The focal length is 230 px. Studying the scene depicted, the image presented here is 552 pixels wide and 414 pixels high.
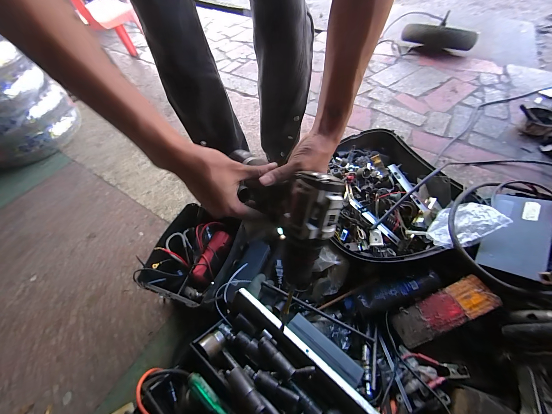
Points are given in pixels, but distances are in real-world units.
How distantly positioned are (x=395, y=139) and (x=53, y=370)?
1.085 m

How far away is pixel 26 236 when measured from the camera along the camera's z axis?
2.491 ft

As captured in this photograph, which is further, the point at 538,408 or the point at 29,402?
the point at 29,402

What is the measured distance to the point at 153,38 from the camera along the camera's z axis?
370 mm

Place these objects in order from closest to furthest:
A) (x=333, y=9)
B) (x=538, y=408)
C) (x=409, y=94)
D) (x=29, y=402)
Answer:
(x=333, y=9), (x=538, y=408), (x=29, y=402), (x=409, y=94)

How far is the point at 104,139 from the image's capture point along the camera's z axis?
991 mm

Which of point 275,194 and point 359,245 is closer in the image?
point 275,194

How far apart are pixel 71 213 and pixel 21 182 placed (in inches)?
10.58

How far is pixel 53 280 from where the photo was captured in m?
0.682

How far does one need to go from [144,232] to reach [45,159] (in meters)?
0.578

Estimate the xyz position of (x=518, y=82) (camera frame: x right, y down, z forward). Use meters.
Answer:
(1.585, -0.816, 1.522)

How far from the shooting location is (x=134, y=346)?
57.8 cm

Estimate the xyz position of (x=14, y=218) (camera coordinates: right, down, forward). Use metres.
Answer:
(-0.894, 0.038, 0.795)

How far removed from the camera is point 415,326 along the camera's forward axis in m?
0.467

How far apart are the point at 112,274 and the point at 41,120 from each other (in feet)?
2.209

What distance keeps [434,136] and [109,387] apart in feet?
4.238

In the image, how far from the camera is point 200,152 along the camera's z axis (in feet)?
0.870

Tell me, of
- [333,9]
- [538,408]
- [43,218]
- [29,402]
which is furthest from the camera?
[43,218]

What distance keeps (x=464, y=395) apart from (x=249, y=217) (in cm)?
48.1

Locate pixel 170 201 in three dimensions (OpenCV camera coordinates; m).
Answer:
(-0.368, -0.021, 0.812)

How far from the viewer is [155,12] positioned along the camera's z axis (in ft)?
1.138

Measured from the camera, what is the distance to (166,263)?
573mm

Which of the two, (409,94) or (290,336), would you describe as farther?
(409,94)
